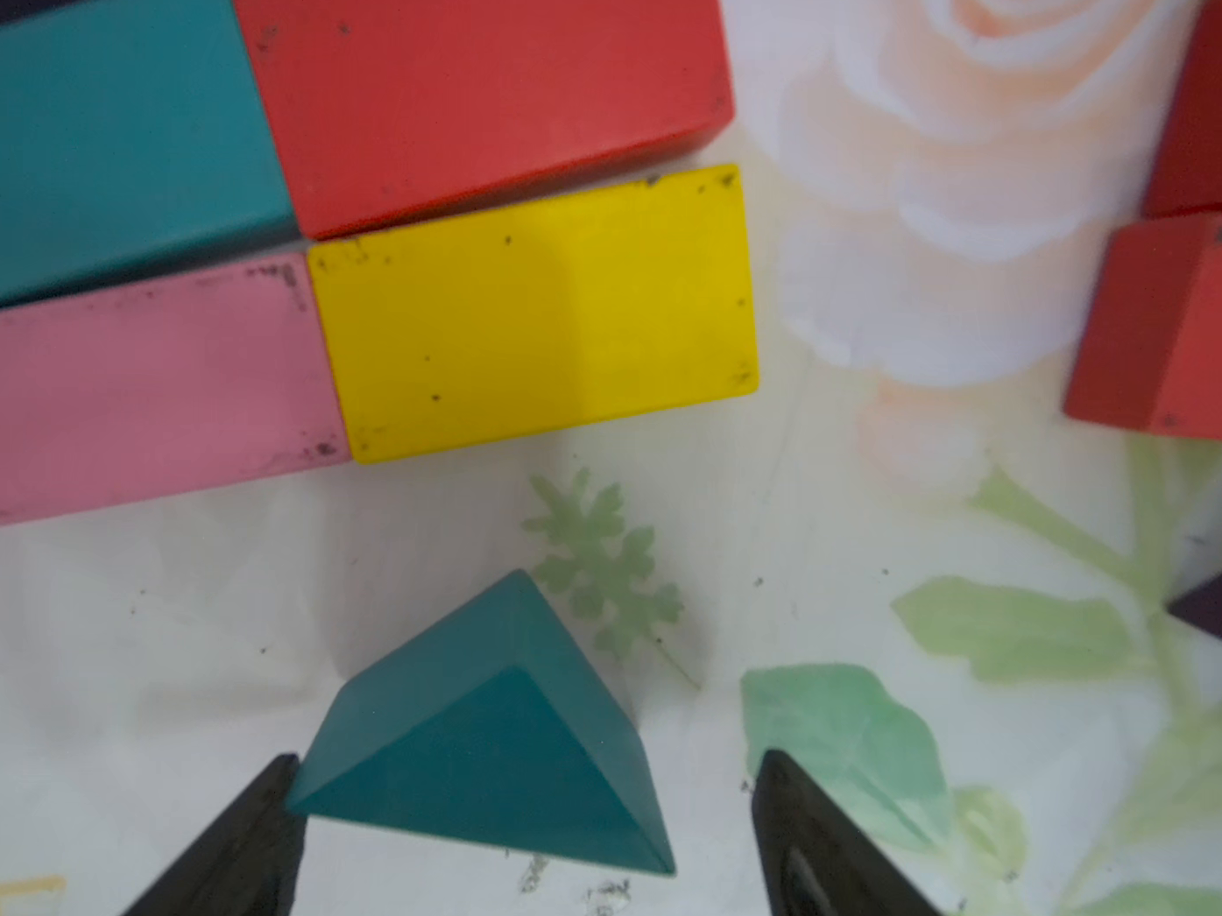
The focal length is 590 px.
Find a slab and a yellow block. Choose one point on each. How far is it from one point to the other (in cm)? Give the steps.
Slab: pixel (155, 388), depth ≈ 8.4 cm
Yellow block: pixel (547, 314), depth ≈ 8.3 cm
Gap across the image ≈ 5.6 cm
Depth gap = 8.4 − 8.3 = 0.1 cm
Distance = √(gap across the image² + depth gap²) = √(5.6² + 0.1²) = 5.6 cm
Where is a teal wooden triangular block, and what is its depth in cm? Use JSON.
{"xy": [476, 742], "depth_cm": 8.0}
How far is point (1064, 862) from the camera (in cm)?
12.0
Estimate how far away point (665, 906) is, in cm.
12.1
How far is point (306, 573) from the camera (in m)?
0.105
